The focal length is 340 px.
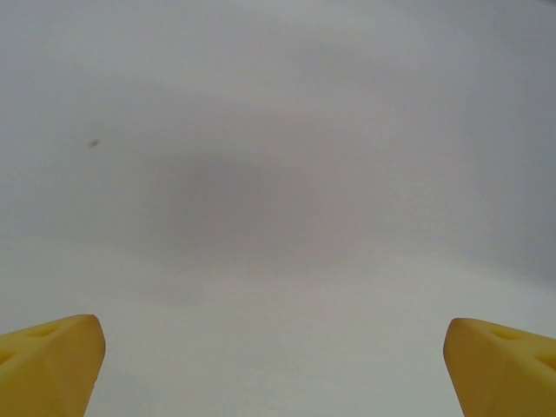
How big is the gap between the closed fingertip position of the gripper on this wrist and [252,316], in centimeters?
10.6

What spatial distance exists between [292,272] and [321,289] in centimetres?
2.1

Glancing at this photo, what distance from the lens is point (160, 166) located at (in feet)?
0.684

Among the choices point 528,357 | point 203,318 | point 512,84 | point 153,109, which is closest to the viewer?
point 528,357

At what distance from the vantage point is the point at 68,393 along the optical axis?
7.9cm

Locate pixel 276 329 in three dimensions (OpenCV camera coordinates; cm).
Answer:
(0.1, 7.0, 19.5)

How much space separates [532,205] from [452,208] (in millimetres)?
74

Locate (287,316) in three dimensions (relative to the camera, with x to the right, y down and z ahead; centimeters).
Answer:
(0.7, 6.3, 19.9)

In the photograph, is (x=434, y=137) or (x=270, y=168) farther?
(x=434, y=137)

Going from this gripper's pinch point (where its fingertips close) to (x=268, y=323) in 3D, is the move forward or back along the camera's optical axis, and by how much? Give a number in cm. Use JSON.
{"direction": "forward", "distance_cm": 10.2}

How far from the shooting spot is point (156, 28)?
23.7 centimetres

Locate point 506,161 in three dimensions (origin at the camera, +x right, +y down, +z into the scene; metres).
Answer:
(0.186, -0.038, 0.270)

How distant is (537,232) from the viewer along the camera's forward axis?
0.841ft

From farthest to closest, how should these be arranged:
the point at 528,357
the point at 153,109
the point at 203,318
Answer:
the point at 153,109, the point at 203,318, the point at 528,357

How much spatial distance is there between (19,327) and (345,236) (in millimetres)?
186

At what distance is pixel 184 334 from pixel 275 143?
5.14 inches

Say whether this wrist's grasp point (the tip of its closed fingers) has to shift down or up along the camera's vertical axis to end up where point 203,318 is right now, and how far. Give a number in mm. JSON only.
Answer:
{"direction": "down", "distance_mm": 26}

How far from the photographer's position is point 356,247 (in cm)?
22.1

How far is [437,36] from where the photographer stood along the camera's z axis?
0.295 m

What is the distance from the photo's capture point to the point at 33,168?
193 millimetres

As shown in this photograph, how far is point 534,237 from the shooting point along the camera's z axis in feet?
0.835

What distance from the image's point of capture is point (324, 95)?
0.822 feet

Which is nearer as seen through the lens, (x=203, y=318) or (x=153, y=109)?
(x=203, y=318)

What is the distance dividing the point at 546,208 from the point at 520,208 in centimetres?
2.6

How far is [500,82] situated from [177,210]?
29.4cm

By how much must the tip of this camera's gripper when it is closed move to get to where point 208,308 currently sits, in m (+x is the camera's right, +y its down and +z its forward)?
(-0.040, 0.022, 0.098)

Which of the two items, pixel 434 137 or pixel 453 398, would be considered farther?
pixel 434 137
